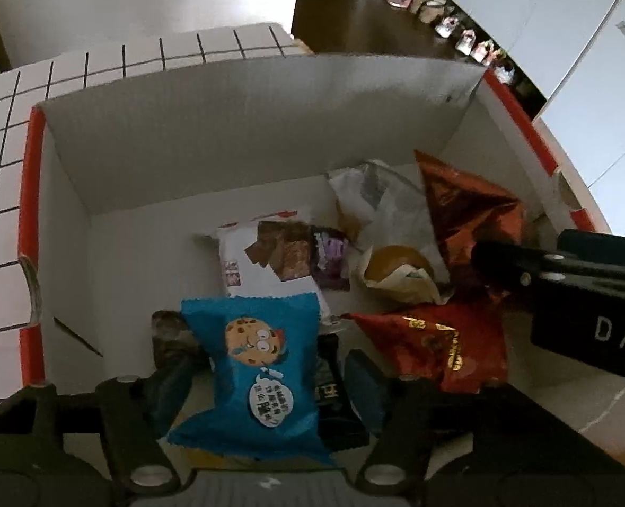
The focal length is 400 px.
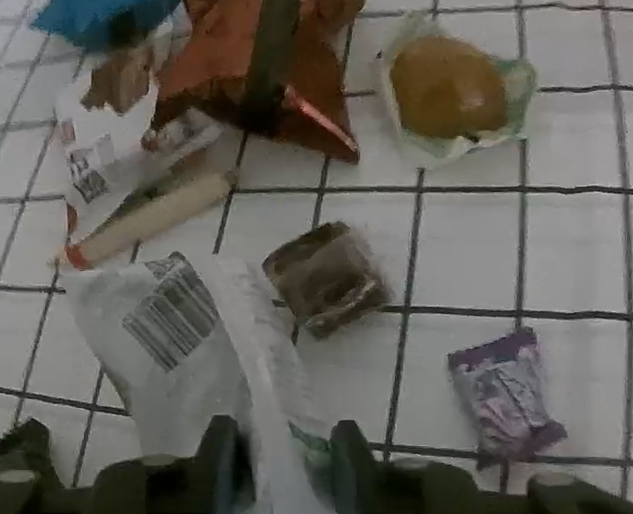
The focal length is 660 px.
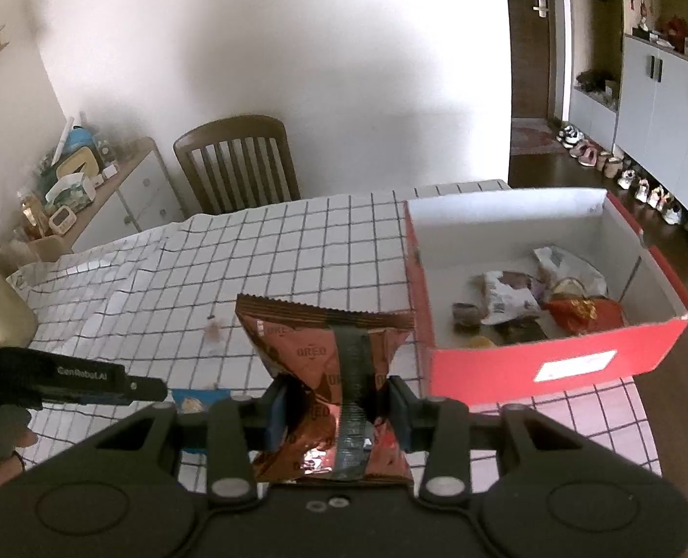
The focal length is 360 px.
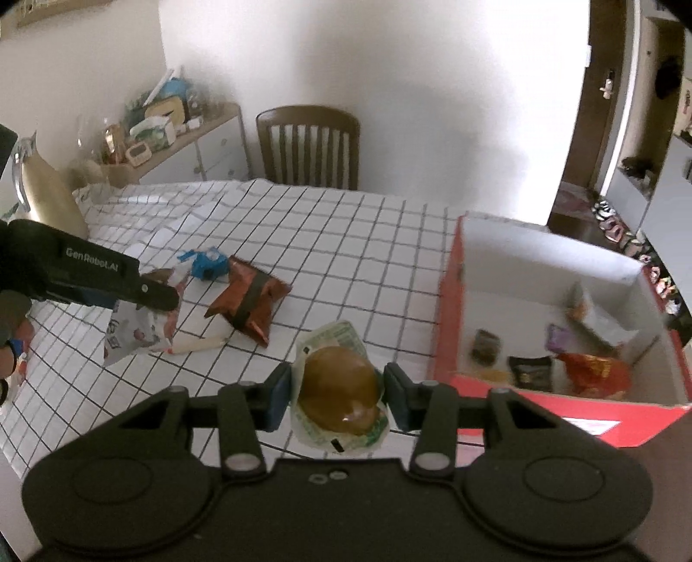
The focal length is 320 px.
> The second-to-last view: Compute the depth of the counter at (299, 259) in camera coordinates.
~0.525 m
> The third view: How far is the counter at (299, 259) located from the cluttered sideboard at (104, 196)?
~0.770 m
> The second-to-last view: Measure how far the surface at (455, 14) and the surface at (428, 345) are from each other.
~1.087 m
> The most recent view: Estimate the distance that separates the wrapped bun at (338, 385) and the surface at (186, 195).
~0.661 m
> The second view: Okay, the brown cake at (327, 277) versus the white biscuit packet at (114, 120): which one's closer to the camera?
the brown cake
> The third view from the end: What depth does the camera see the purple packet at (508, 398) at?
~0.188 m
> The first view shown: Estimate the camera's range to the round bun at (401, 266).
~0.201 m
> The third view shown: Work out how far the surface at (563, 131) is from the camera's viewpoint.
~2.195 m
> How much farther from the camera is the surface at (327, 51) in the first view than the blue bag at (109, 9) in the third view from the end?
1.302 m
